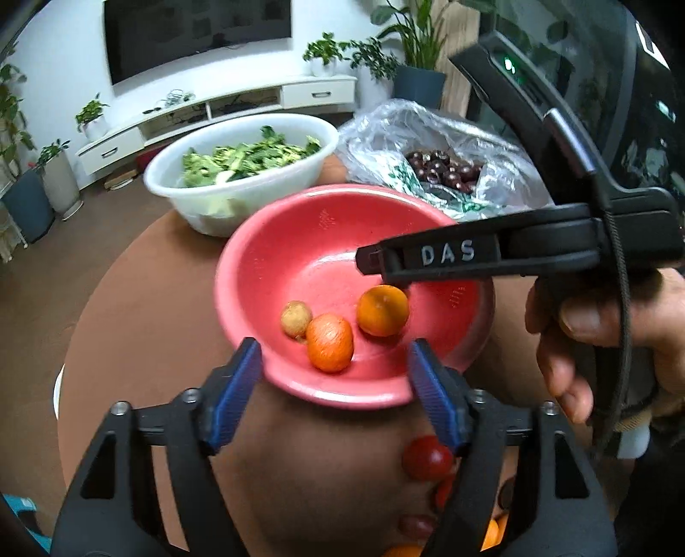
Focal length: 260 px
**Question:** Which one is closer up, the red bowl at <274, 239> or the small tan fruit at <296, 318>?
a) the small tan fruit b) the red bowl
**Answer:** a) the small tan fruit

**Question:** I want to know how far the small tan fruit at <296, 318> is from the red bowl at <274, 239>.
a) 0.080 meters b) 0.030 meters c) 0.049 meters
**Answer:** a) 0.080 meters

**Question:** Of the two, the point at <231, 348> and the point at <278, 360>, which is closest to the camera?
a) the point at <278, 360> b) the point at <231, 348>
**Answer:** a) the point at <278, 360>

**Question:** Identify whichever of the point at <434, 126> and the point at <395, 464> lies farther from the camera.
a) the point at <395, 464> b) the point at <434, 126>
**Answer:** b) the point at <434, 126>

